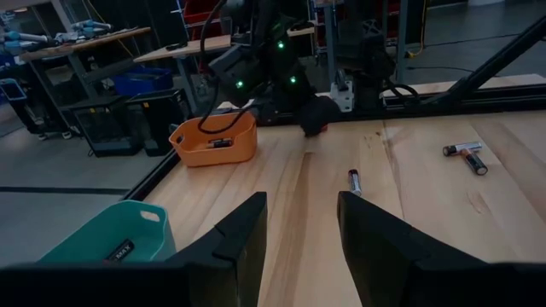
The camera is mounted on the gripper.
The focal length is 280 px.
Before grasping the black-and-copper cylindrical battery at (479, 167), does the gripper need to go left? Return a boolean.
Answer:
false
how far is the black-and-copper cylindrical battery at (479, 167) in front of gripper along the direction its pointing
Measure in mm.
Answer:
234 millimetres ahead.
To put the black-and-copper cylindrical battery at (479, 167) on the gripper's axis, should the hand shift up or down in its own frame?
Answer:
It's down in the gripper's frame.
